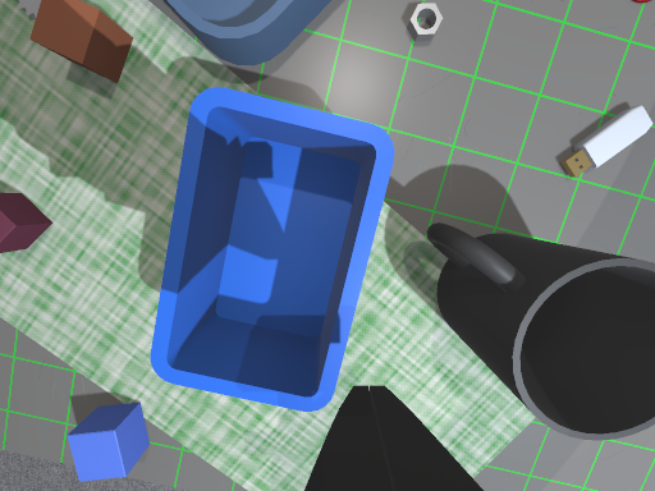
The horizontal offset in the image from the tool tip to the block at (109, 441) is 6.0 inches left.
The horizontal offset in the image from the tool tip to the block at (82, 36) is 5.6 inches left.
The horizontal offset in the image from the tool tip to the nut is 1.6 inches right.
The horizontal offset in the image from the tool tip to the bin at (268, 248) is 2.2 inches left.
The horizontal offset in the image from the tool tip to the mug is 4.9 inches right.
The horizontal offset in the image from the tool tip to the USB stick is 5.9 inches right.
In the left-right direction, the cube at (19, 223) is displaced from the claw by 7.6 inches left.
